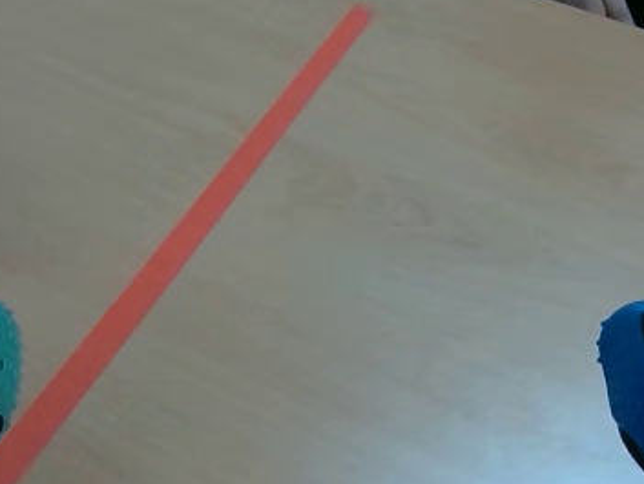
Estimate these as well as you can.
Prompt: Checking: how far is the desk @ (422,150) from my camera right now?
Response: approximately 19.7 inches

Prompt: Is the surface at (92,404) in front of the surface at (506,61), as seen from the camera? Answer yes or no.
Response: yes

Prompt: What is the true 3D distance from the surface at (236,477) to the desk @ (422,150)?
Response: approximately 10.3 inches

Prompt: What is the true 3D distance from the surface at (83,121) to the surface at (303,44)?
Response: approximately 6.9 inches

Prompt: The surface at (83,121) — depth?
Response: approximately 19.8 inches

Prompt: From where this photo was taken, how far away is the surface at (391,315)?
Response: approximately 16.2 inches

